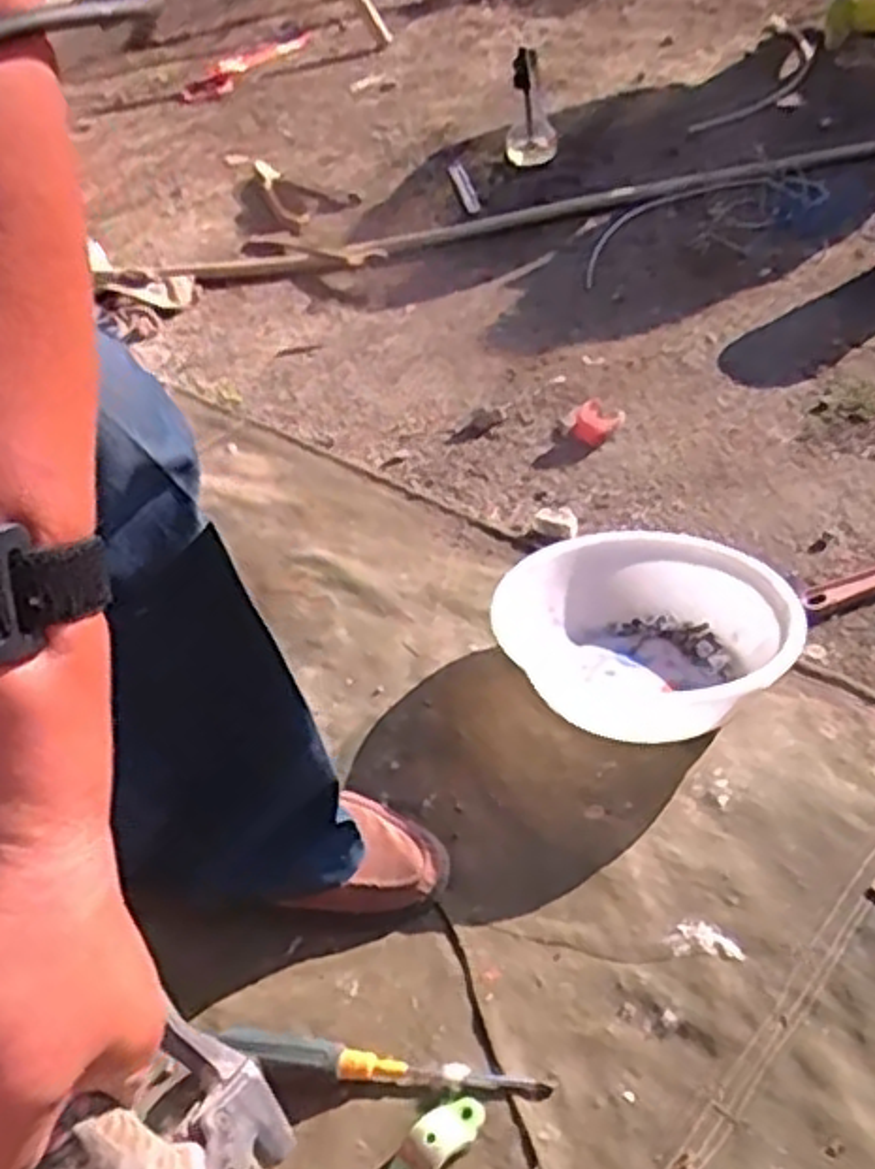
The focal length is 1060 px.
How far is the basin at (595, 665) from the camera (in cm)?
91.1
